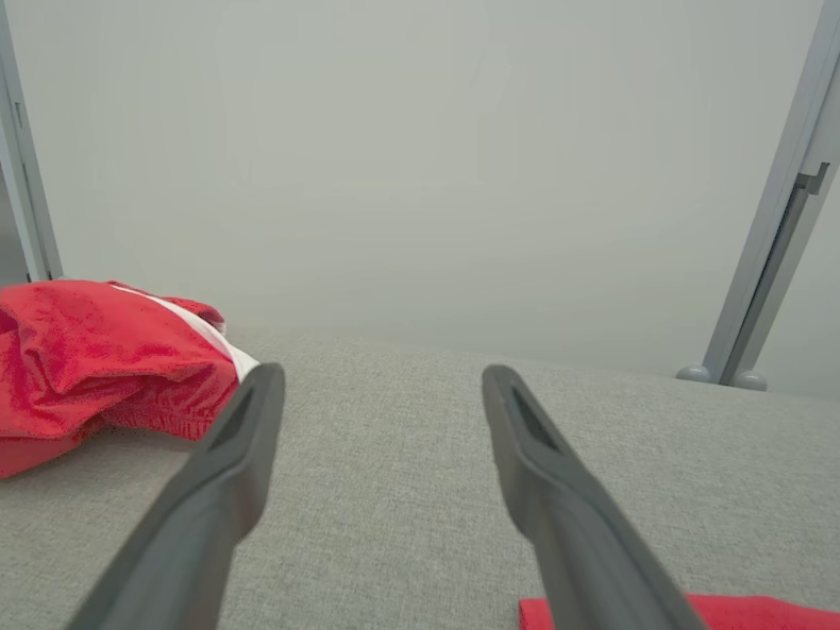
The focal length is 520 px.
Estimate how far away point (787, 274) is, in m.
0.60
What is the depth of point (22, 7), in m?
0.65
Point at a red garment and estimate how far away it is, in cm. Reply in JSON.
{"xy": [85, 360], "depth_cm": 24.8}
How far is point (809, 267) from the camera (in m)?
0.59
